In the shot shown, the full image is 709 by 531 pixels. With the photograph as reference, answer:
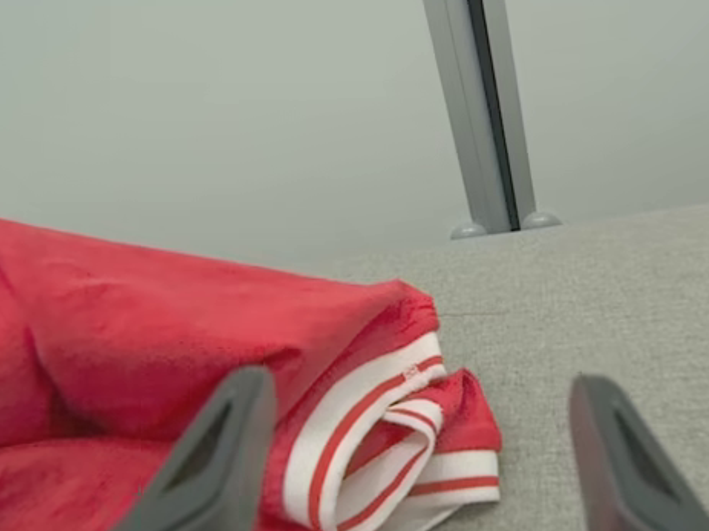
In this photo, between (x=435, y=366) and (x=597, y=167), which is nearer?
(x=435, y=366)

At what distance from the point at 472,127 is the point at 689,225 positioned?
1.095 ft

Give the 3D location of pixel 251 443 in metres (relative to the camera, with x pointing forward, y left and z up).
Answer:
(0.095, 0.013, -0.022)

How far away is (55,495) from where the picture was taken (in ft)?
0.593

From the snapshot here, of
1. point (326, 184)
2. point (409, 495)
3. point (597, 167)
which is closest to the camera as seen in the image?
point (409, 495)

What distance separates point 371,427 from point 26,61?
687 millimetres

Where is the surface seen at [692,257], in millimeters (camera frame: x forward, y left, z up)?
(348, -162, 4)

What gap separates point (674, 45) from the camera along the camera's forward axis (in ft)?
2.027

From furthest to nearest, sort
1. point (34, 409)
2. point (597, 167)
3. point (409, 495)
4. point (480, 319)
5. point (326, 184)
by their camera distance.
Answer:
point (326, 184) > point (597, 167) > point (480, 319) > point (409, 495) > point (34, 409)

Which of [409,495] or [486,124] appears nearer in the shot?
[409,495]

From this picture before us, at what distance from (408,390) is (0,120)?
0.716 m

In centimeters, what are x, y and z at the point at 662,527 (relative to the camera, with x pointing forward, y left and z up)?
(7.5, -3.3, -2.8)

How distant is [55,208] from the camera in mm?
846

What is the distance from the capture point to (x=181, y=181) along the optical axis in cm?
79.3

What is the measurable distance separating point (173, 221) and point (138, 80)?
14.5cm

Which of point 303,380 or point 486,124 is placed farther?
point 486,124

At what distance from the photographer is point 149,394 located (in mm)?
184

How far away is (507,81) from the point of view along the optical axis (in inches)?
26.35

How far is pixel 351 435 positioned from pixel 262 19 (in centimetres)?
56.4

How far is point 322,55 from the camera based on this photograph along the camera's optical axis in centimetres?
69.7

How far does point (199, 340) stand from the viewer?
18.2 cm

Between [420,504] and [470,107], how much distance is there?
51.4cm

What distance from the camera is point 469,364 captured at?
30.8 cm
